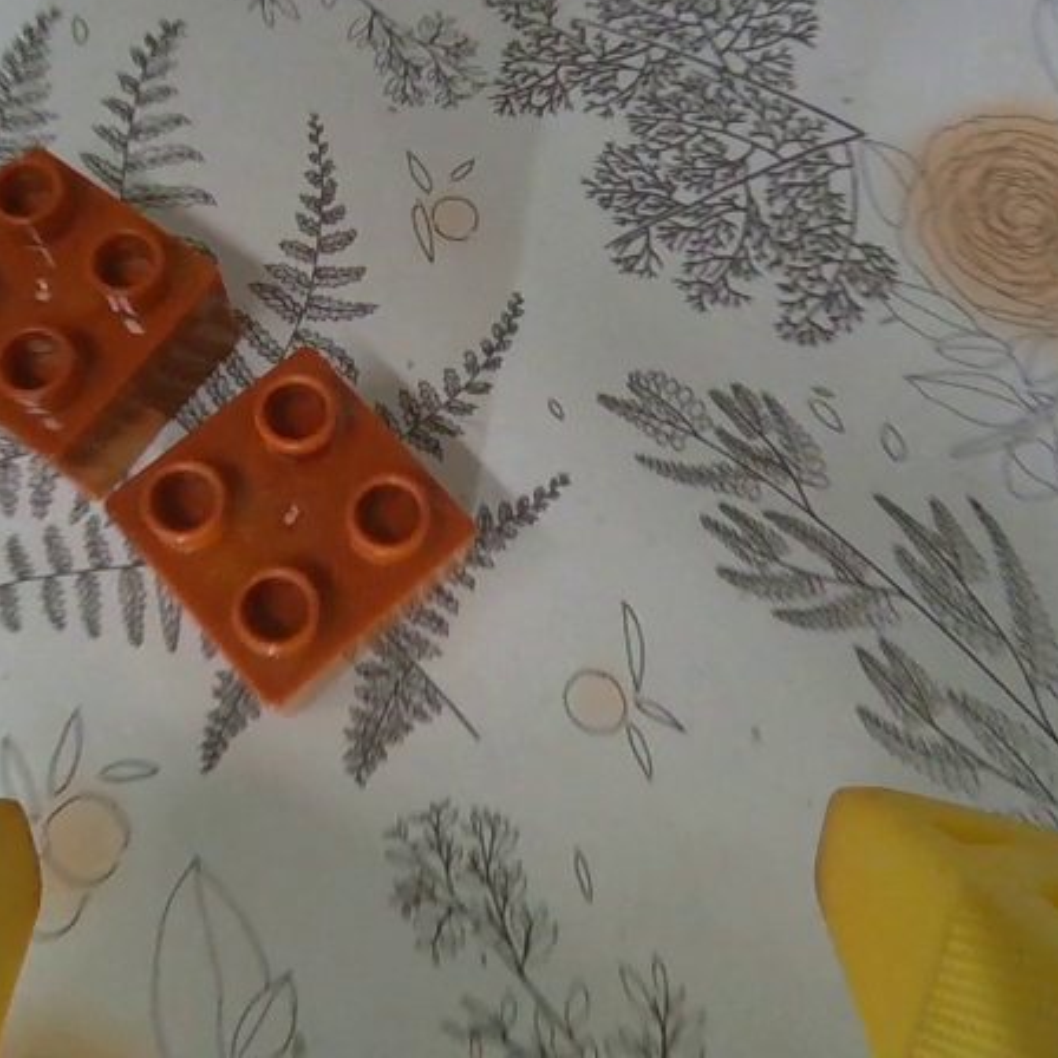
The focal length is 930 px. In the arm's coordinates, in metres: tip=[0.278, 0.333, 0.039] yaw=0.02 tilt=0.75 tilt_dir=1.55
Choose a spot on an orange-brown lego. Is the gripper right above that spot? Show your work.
Orange-brown lego: at (67, 315)
Spot straight below the gripper: (419, 832)
Offset right in the image ≈ -0.043 m
Offset up in the image ≈ 0.061 m
Image right, in the arm's axes = (cos(yaw), sin(yaw)) = (cos(0.02), sin(0.02)) = (1.000, 0.020)
Image up, in the arm's axes = (-sin(yaw), cos(yaw)) = (-0.020, 1.000)
Move = offset right × image right + offset up × image up = -0.043 × (1.000, 0.020) + 0.061 × (-0.020, 1.000) = (-0.044, 0.060) m
New position = tip + move = (0.278, 0.333) + (-0.044, 0.060) = (0.234, 0.393) m
Length of the move = √((-0.044)² + 0.060²) = 0.074 m
Lined up (within 0.02 m)? 0.074 ≥ 0.02, so no
